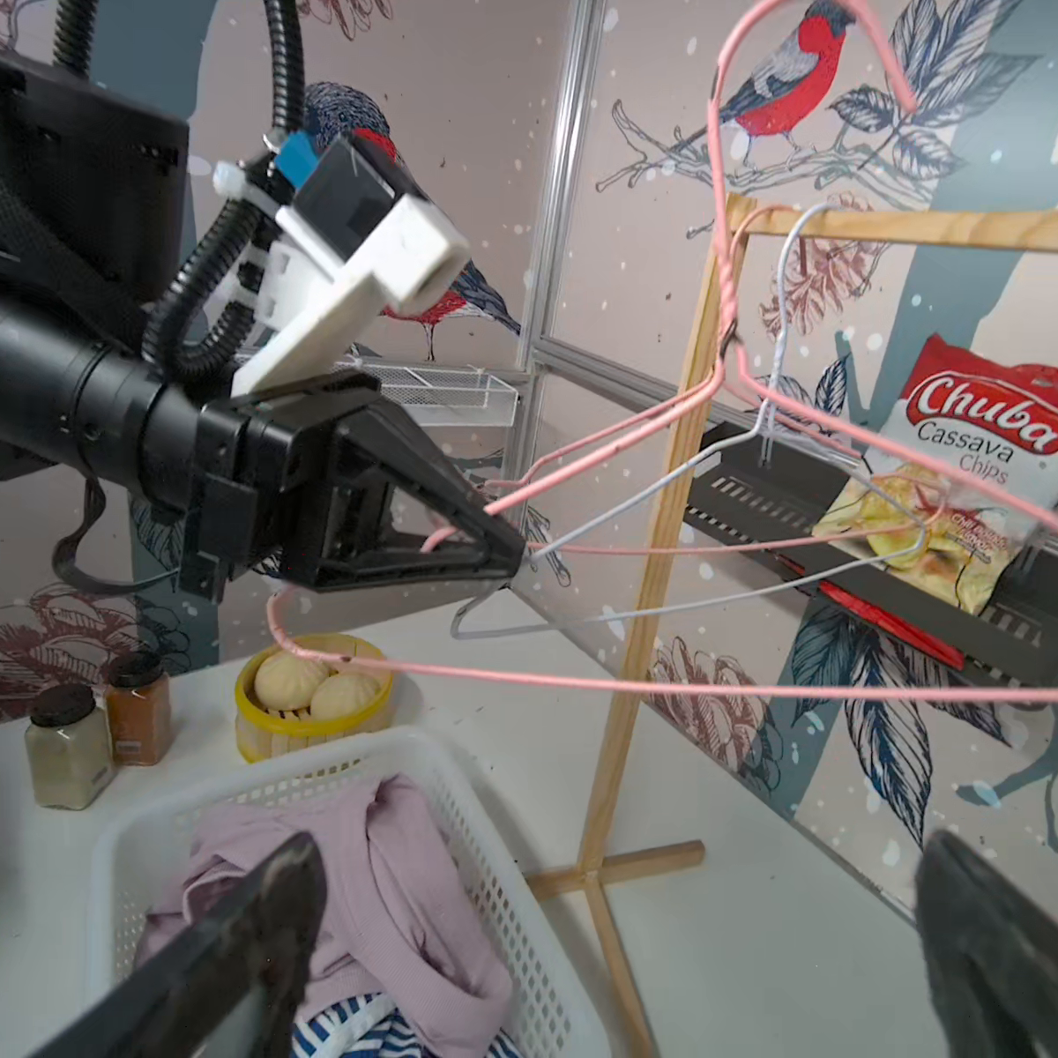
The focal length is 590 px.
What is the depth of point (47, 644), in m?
0.687
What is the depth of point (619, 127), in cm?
84.6
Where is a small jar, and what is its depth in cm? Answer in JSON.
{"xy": [69, 747], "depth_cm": 53.5}
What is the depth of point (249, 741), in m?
0.642
